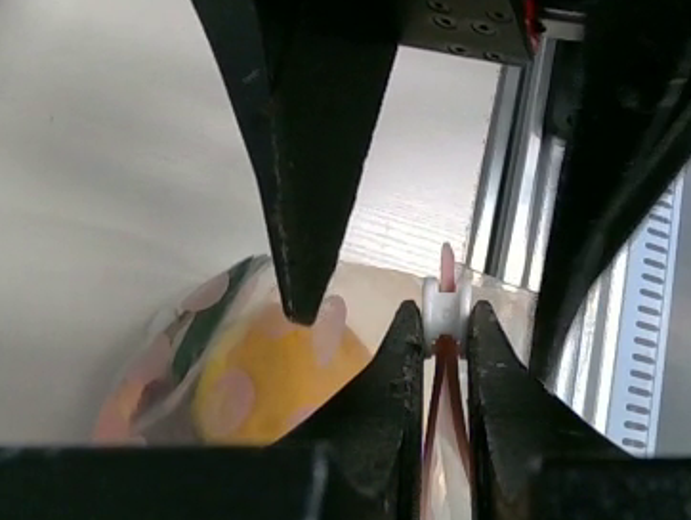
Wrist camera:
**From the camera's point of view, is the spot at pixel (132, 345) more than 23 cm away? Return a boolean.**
True

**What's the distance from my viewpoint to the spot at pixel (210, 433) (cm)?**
31.9 cm

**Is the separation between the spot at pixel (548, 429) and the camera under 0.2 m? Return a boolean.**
True

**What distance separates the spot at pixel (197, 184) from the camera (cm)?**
43.1 cm

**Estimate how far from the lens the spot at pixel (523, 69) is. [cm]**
50.4 cm

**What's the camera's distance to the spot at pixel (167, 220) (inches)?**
16.7 in

